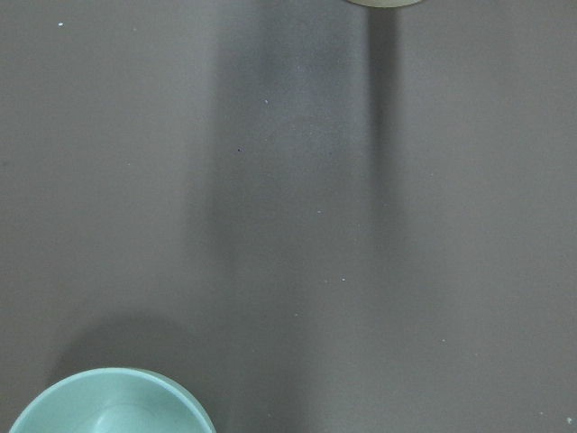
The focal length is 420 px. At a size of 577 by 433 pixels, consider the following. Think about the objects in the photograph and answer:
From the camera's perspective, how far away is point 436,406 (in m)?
0.293

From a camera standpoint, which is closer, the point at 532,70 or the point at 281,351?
the point at 281,351

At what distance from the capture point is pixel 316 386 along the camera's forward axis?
0.296m

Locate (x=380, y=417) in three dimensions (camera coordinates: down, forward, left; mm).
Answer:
(142, 292, -63)

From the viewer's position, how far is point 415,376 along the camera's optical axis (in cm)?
29.6

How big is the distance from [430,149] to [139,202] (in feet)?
0.739

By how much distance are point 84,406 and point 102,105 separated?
21.9cm

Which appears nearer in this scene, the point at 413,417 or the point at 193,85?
the point at 413,417

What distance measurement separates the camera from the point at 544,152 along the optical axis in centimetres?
31.6

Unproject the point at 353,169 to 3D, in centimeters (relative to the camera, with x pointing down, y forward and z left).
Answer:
(-3.5, 31.7, -4.9)

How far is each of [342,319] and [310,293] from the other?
0.029 meters

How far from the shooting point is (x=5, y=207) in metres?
0.318

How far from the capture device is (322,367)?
0.298 metres

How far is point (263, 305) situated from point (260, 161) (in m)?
0.109

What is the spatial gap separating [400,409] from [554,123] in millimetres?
244

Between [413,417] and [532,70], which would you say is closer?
[413,417]

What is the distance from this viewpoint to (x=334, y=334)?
0.301 m

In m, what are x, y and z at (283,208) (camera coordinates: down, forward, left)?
(-0.005, 0.314, 0.005)

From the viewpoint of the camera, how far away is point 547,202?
311 millimetres

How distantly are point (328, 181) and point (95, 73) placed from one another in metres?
0.205

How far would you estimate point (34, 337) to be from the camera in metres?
0.304
